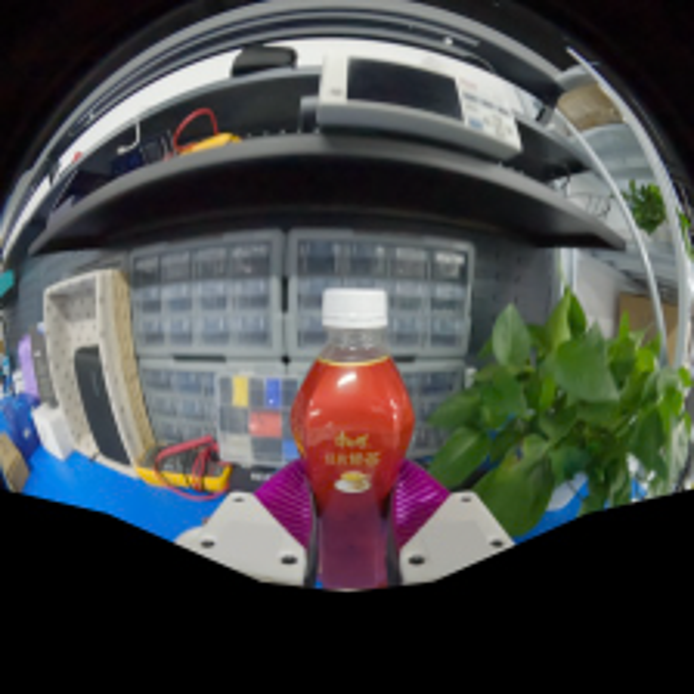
What's the distance from my viewpoint to the green leafy plant at pixel x=568, y=404? No need to be exact.

about 22 cm

How much distance separates the camera from the dark shelf at pixel x=311, y=171? No need to be exact.

about 26 cm

What is the distance between the camera and point x=190, y=153? No need to be exact.

about 19 cm

I'm wondering how far the dark shelf at pixel x=311, y=171 is from the green leafy plant at pixel x=568, y=404. No need to be exact.

about 39 cm

Which of these is closer to the viewer: point x=153, y=438 or point x=491, y=416?

point x=491, y=416

Point x=429, y=453 — depth? No need to be exact.

about 45 cm

